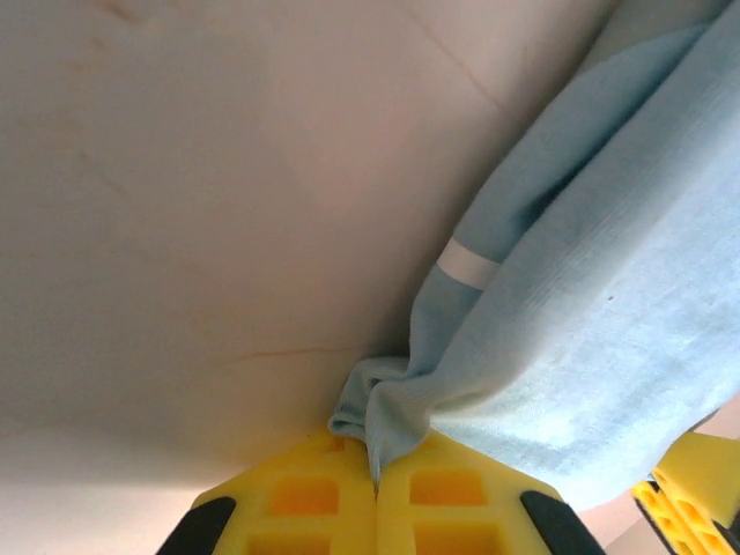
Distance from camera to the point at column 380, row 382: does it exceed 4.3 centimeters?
Yes
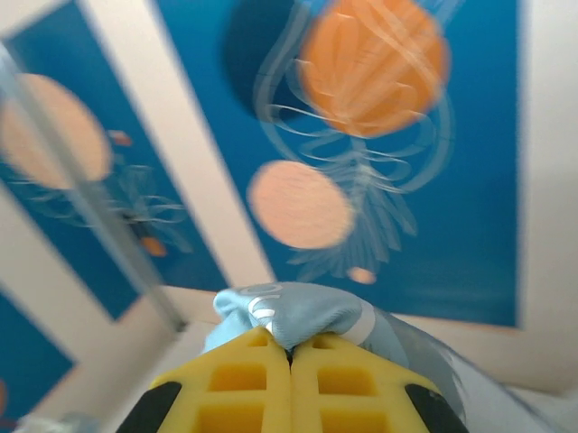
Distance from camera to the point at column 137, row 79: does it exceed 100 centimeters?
No
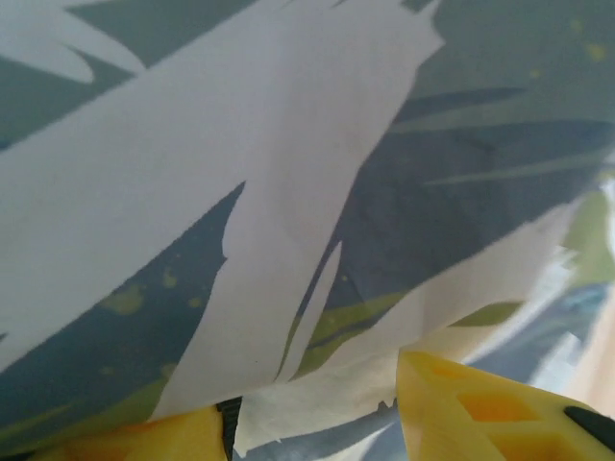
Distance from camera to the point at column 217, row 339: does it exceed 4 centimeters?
Yes
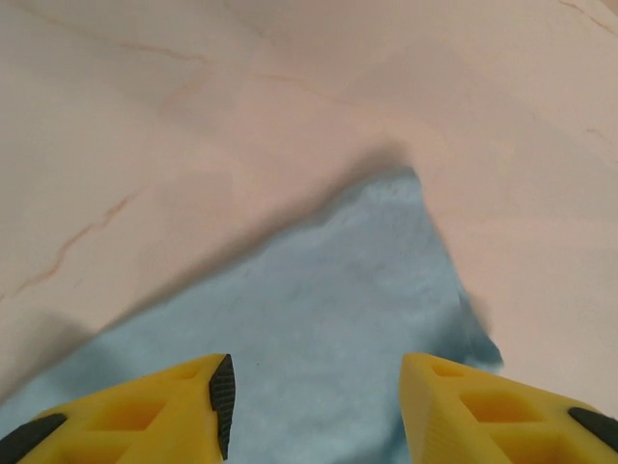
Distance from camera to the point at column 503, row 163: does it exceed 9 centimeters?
Yes
